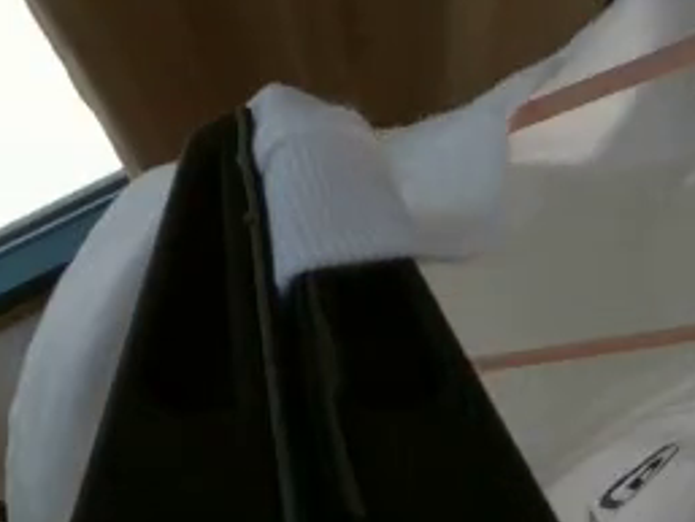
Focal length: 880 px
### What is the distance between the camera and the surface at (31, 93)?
Around 49.2 inches

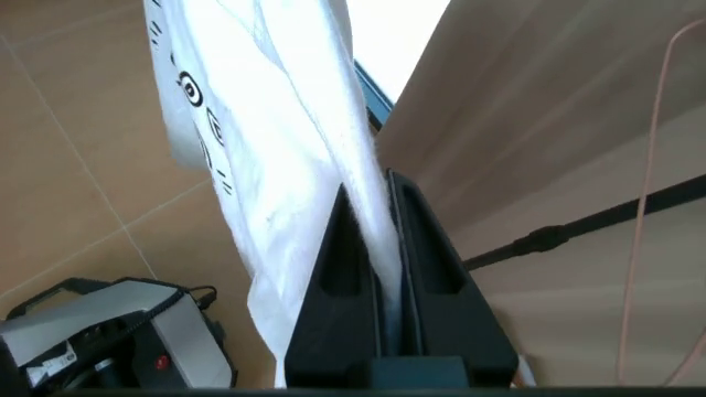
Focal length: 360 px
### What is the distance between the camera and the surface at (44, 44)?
Around 50.1 inches

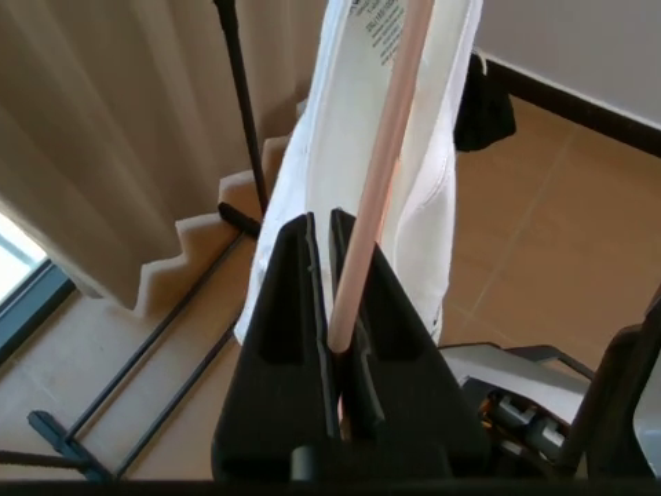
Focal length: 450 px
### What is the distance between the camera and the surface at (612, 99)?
Around 58.3 inches

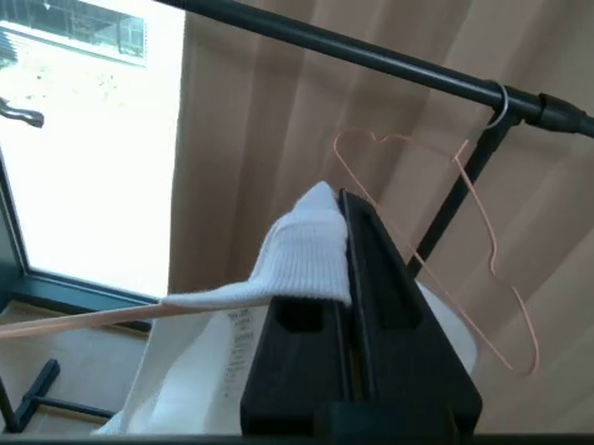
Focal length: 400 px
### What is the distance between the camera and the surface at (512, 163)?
Around 24.7 inches

